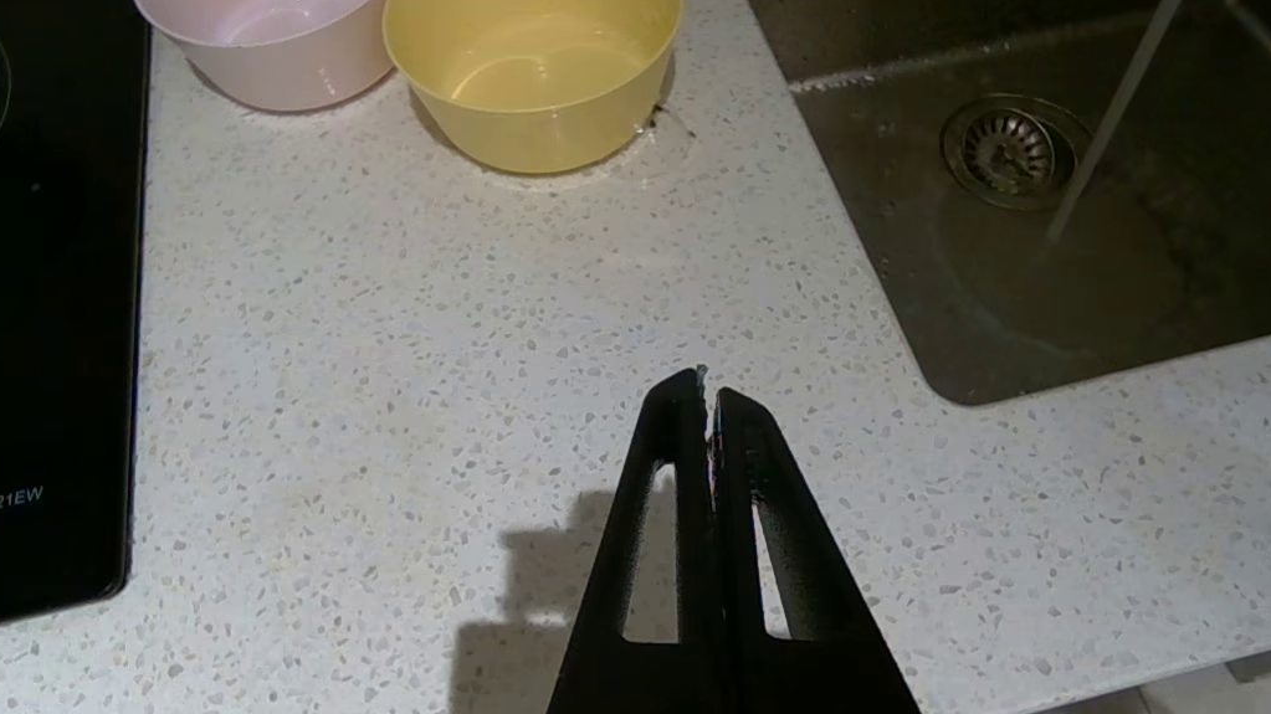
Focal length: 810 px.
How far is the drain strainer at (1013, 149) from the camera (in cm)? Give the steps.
Physical size ≈ 10.4 cm
Opposite edges: (951, 119), (1069, 177)
Apparent size = √((1069 − 951)² + (177 − 119)²) = 131 px
Depth = focal length × physical size / apparent size = 810 × 10.4 / 131 = 64.3 cm
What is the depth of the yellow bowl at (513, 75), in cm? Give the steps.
Physical size ≈ 10.8 cm
Opposite edges: (406, 75), (664, 75)
Apparent size = 664 − 406 = 258 px
Depth = focal length × physical size / apparent size = 810 × 10.8 / 258 = 33.9 cm
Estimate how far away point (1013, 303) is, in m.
0.586
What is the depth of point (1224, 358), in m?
0.296
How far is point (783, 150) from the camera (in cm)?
35.4
